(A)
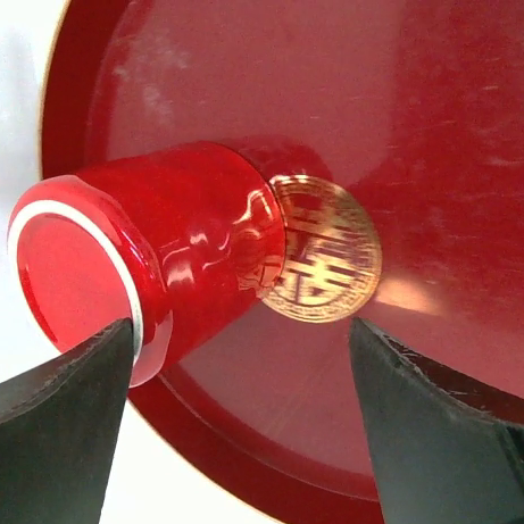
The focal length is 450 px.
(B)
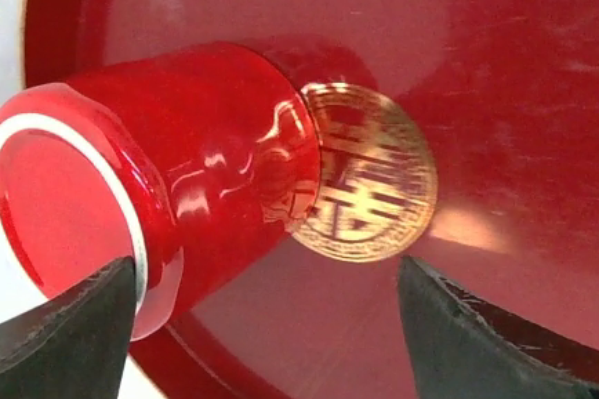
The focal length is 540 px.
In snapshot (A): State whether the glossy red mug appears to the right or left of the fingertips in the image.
Left.
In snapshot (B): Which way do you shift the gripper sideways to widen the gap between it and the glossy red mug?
Right.
